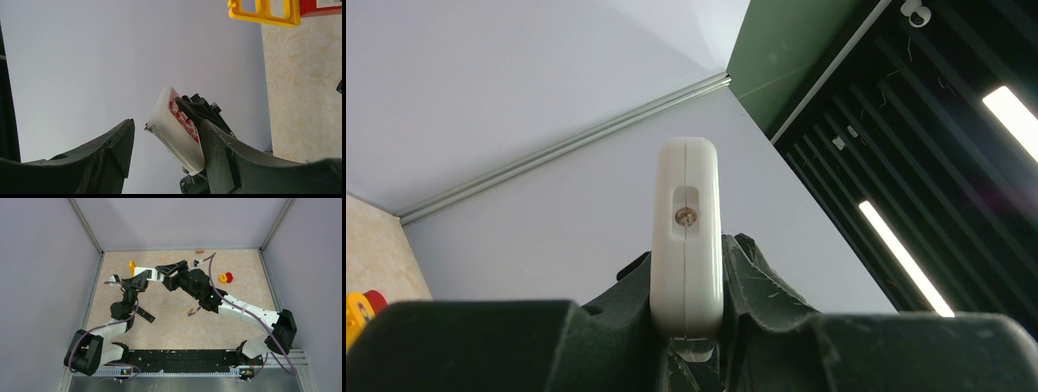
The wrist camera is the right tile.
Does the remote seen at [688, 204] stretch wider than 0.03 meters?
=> No.
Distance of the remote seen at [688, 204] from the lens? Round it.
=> Approx. 9 centimeters.
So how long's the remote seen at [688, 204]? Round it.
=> Approx. 5 centimeters.
